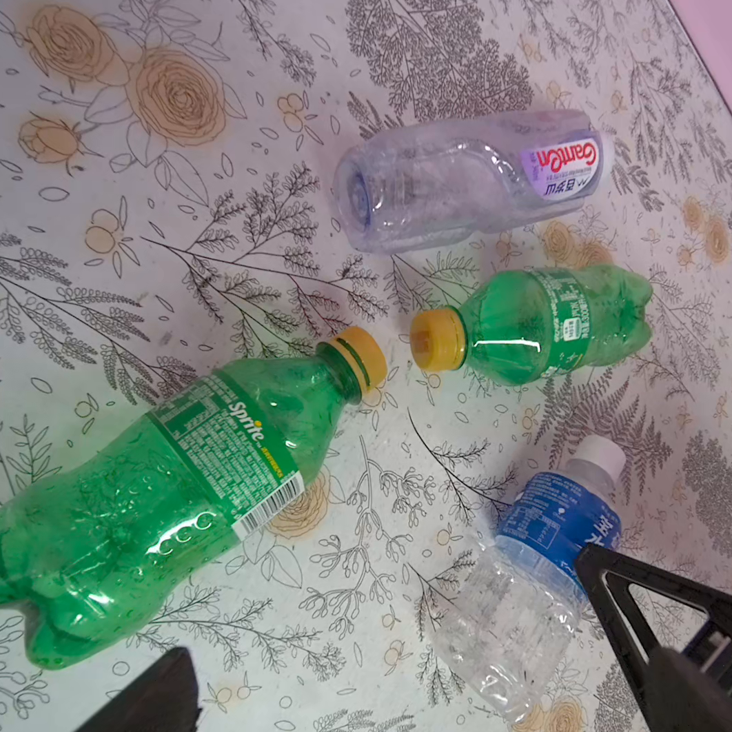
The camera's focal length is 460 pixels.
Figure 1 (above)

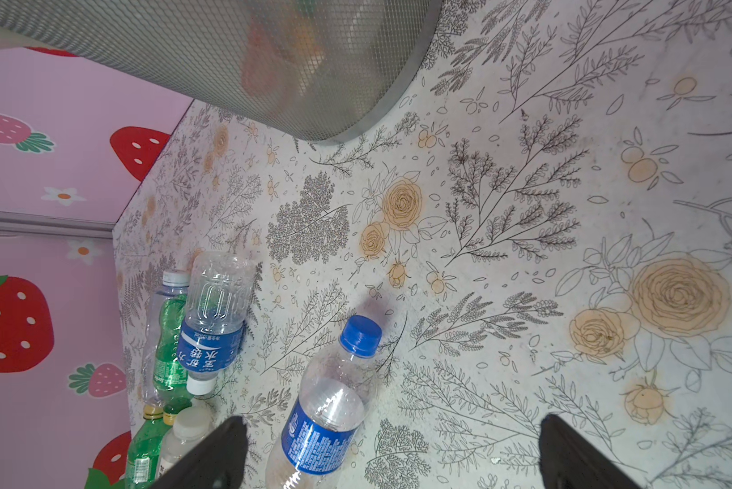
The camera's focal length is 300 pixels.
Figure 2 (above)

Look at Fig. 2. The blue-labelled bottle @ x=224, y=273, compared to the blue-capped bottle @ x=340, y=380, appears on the left side in the image.
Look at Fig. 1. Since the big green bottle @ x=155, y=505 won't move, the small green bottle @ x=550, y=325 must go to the left in the image to meet it.
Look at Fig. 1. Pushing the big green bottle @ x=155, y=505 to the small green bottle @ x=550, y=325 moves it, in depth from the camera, farther
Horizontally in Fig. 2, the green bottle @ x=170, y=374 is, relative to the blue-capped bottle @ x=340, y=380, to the left.
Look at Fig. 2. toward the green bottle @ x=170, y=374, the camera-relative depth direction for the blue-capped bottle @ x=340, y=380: farther
